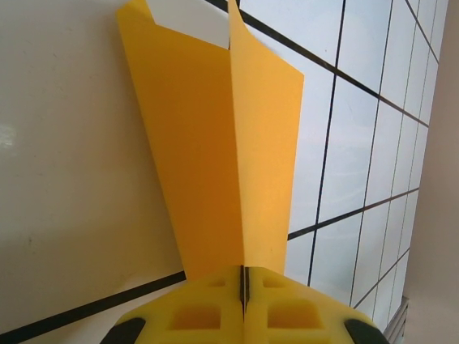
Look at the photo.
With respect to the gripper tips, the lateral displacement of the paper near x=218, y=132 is 0.3 inches left.
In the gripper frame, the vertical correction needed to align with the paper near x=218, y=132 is 1.5 inches up.
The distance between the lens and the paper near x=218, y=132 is 4.0 inches.
